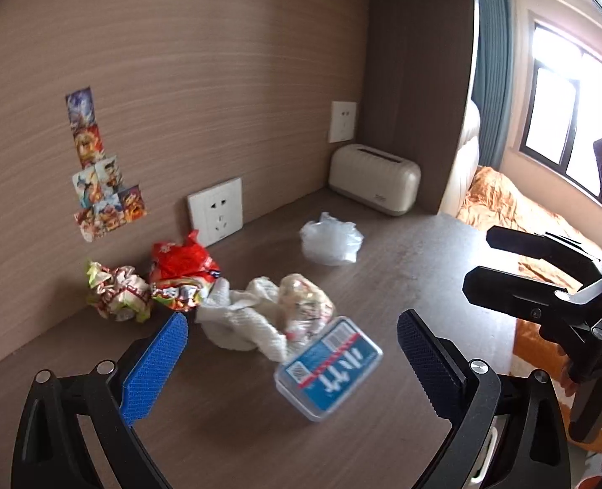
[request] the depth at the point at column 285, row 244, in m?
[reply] Approximately 0.376 m.
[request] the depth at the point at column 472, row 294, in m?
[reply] Approximately 0.098 m.
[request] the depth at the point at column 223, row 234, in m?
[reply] Approximately 0.368 m.
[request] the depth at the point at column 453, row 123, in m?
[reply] Approximately 0.389 m.
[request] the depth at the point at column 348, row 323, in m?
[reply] Approximately 0.221 m.
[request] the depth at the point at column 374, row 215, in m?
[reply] Approximately 0.465 m.
